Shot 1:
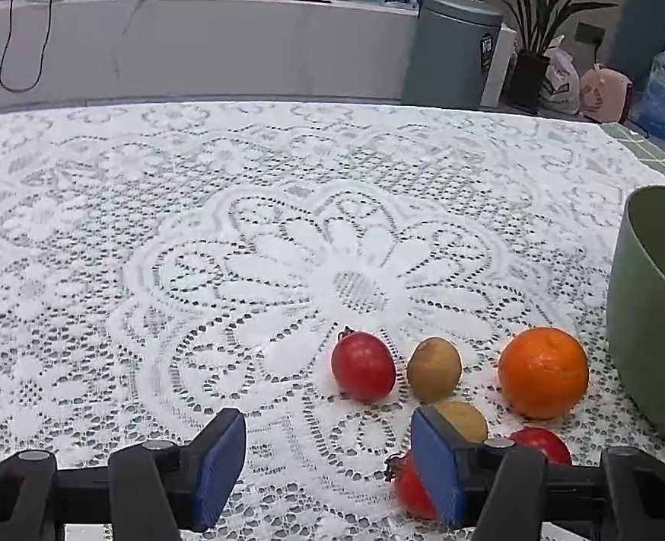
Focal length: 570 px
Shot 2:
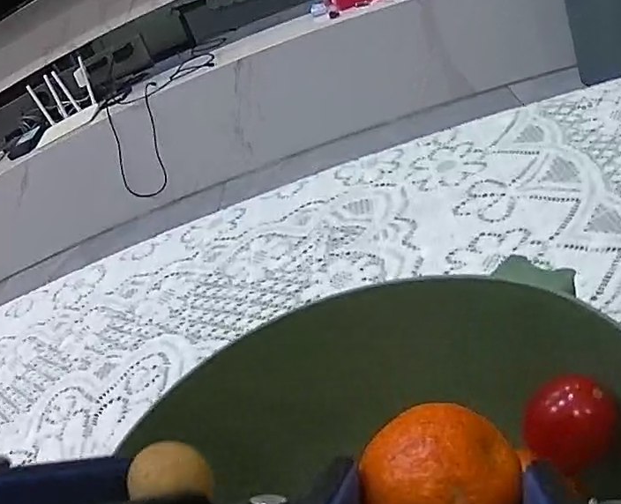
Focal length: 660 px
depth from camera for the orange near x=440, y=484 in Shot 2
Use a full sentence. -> The picture puts the orange near x=440, y=484 in Shot 2 at a depth of 12.7 cm.
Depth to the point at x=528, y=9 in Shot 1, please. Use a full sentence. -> The z-distance from the camera to the point at x=528, y=9 in Shot 1 is 182.0 cm.
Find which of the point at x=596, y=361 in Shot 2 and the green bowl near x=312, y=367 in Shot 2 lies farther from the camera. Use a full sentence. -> As for the point at x=596, y=361 in Shot 2 and the green bowl near x=312, y=367 in Shot 2, the farther away is the green bowl near x=312, y=367 in Shot 2.
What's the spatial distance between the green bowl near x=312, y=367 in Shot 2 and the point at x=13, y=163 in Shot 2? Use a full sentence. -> The direct distance between the green bowl near x=312, y=367 in Shot 2 and the point at x=13, y=163 in Shot 2 works out to 180.4 cm.
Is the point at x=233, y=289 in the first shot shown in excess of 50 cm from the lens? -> no
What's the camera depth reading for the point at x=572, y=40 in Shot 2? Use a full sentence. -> The picture puts the point at x=572, y=40 in Shot 2 at a depth of 148.8 cm.
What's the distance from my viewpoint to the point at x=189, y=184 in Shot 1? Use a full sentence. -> The point at x=189, y=184 in Shot 1 appears at a camera distance of 38.2 cm.
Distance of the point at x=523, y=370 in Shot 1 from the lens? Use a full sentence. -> From the lens, the point at x=523, y=370 in Shot 1 is about 24.2 cm away.
